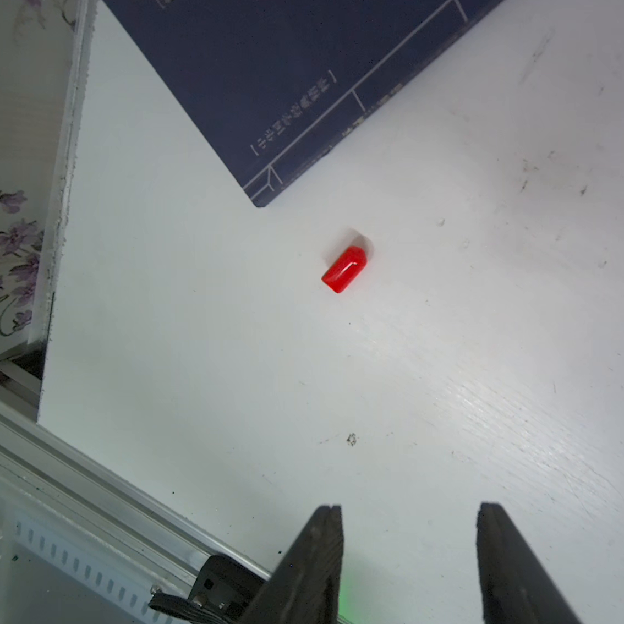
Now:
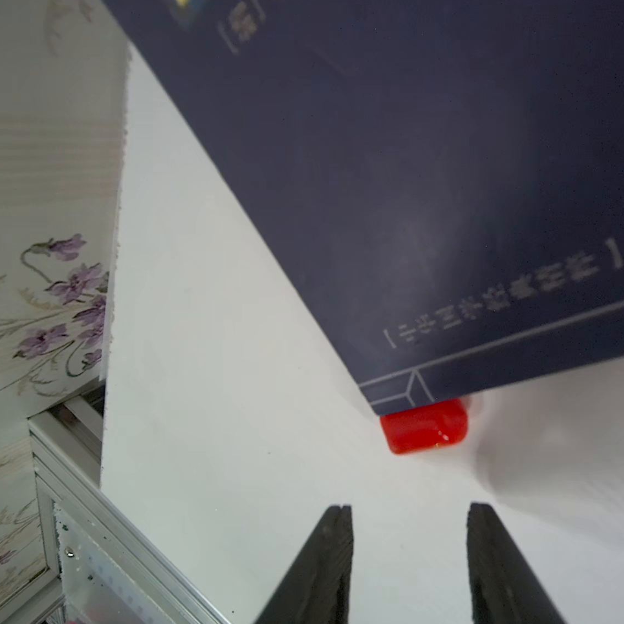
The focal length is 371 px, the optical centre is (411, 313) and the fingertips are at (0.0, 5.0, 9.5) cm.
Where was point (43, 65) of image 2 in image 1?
[10, 53]
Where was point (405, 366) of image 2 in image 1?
[264, 165]
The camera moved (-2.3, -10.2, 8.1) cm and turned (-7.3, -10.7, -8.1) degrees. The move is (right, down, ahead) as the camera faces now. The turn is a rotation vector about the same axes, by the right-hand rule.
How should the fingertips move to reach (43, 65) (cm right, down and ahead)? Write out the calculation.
Match in image 1: (10, 53)
Lens distortion: small
Without the rotation = (10, 53) rotated by (7.3, 10.7, 8.1) degrees = (144, -22)
Shift in x = 144 − 43 = 101 px
Pixels from centre = 144 − 411 = -267 px
Depth = (focal length × move right − pixels from centre × move ahead) ÷ shift = (371 × (-2.3) − (-267) × 8.1) ÷ 101 = (-853.3 − (-2162.7)) ÷ 101 = 1309.4 ÷ 101 = 13.0 cm
Right of the camera ≈ -13.0 cm
Down from the camera ≈ -8.2 cm
Offset = (right, down, depth) − fingertips = (-13.0, -8.2, 13.0) − (0.0, 5.0, 9.5) = (-13.0, -13.2, 3.5) cm
Would closing now pinch that exact spot? no
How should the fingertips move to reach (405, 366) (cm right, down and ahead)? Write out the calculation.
Match in image 1: (264, 165)
Lens distortion: small, but non-square pixels can throw off triangulation
Depth by eye ≈ 8.6 cm
Right of the camera = (x − centre x) × depth ÷ focal length = (405 − 411) × 8.6 ÷ 371 = -0.1 cm
Down from the camera = (y − centre y) × depth ÷ focal length = (366 − 313) × 8.6 ÷ 371 = 1.2 cm
Offset = (right, down, depth) − fingertips = (-0.1, 1.2, 8.6) − (0.0, 5.0, 9.5) = (-0.1, -3.8, -0.9) cm
Would closing now pinch that exact spot? no
